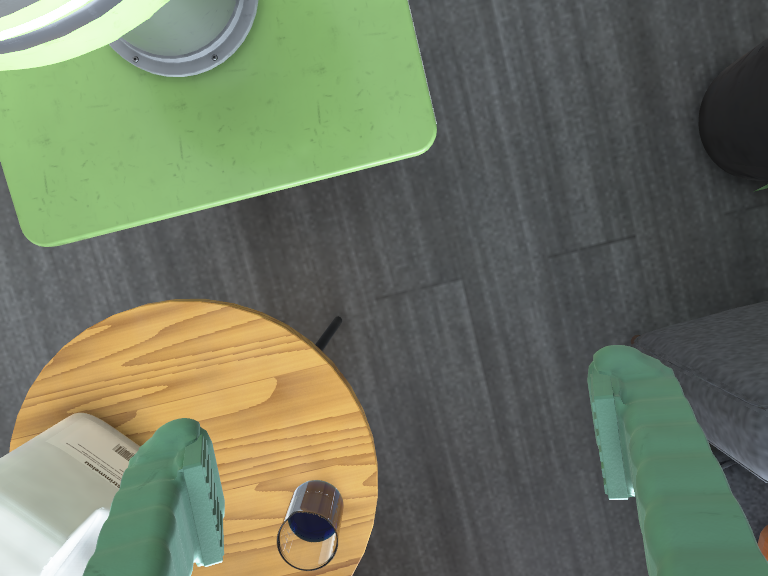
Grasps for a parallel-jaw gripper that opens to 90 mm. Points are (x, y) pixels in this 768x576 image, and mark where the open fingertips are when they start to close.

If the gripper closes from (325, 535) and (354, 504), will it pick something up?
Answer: Yes

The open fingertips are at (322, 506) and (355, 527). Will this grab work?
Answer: No

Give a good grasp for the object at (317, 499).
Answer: [[281, 500], [350, 514]]

